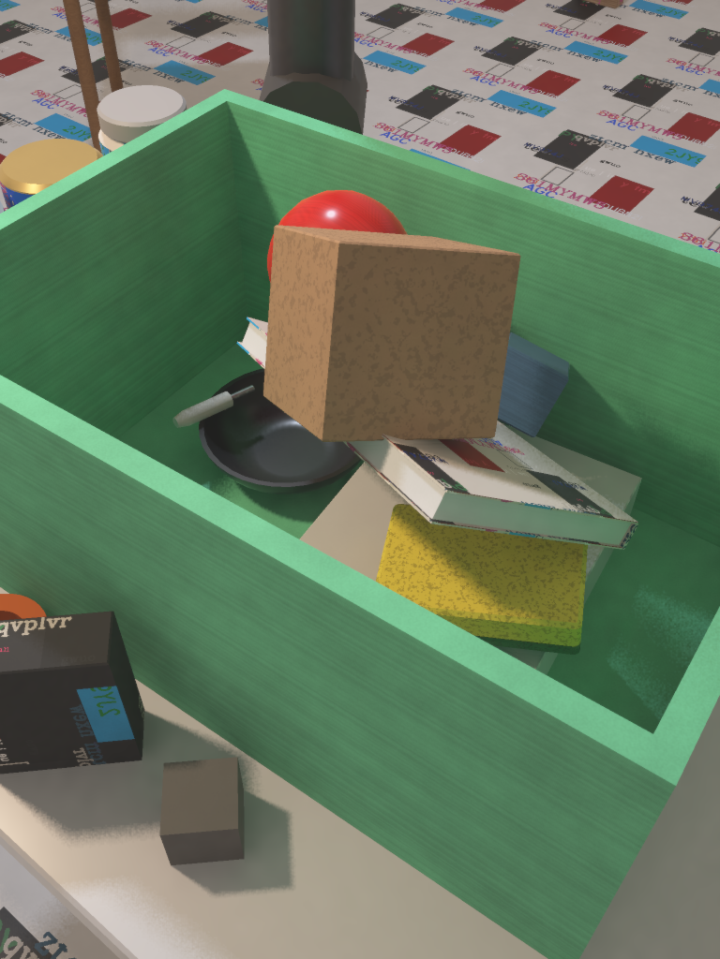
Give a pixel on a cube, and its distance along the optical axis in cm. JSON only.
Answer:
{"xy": [530, 385], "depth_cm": 48.4}

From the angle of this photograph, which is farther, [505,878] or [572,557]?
[572,557]

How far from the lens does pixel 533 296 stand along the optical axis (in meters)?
0.500

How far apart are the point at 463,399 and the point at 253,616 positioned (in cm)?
12.2

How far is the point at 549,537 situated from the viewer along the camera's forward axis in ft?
1.272

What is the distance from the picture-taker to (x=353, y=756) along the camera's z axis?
1.226 feet

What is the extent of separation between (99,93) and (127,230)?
2010mm

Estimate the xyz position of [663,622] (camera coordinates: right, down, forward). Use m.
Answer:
(0.160, 0.075, 0.496)

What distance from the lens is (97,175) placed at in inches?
19.03

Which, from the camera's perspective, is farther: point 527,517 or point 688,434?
point 688,434

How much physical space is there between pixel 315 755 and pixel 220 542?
0.121 m

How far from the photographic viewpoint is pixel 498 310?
37.7cm

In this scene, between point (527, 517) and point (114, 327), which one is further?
point (114, 327)

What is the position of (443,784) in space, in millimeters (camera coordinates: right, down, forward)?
(30, 111, 342)

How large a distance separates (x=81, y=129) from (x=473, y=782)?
215.7 cm

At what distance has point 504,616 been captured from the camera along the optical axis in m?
0.411

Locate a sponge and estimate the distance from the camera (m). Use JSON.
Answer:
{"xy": [488, 581], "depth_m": 0.423}

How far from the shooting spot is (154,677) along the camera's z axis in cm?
45.6

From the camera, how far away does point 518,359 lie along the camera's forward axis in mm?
481
